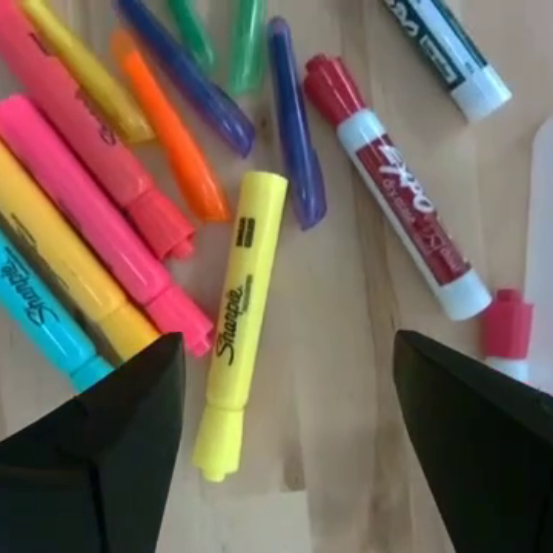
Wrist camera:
how long the red-capped whiteboard marker is, in centimetres? 12.3 cm
Figure out the length of the yellow highlighter seen at (x=238, y=320). [centimetres] 12.0 cm
How much jaw opening does the red-capped whiteboard marker require, in centimetres? 1.7 cm
How far from the camera would you say the pink highlighter seen at (x=94, y=215) is, in centimetres? 18.9 cm
What depth would a depth sensor at the camera report for the yellow highlighter seen at (x=238, y=320), in centimetres? 19.1 cm
Can you estimate how wide the yellow highlighter seen at (x=238, y=320) actually is, in centimetres? 1.7 cm
